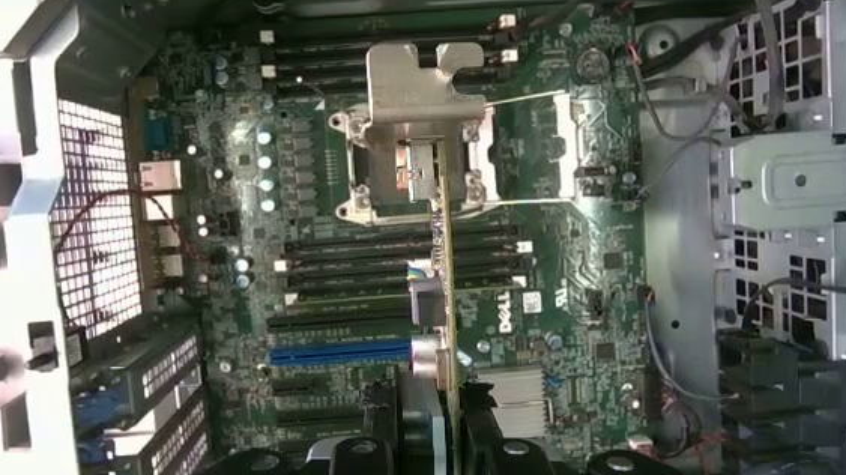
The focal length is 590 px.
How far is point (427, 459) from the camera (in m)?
0.13
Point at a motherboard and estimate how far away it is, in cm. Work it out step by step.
Pixel: (304, 244)
Opposite edges: (152, 255), (641, 229)
Size in the image = √((641 - 152)² + (255 - 229)²) = 490 px
Physical size ≈ 30.4 cm
Distance from the camera = focal length × physical size / size in the image = 590 × 30.4 / 490 = 36.6 cm
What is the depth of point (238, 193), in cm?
36.7
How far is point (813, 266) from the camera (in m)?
0.31
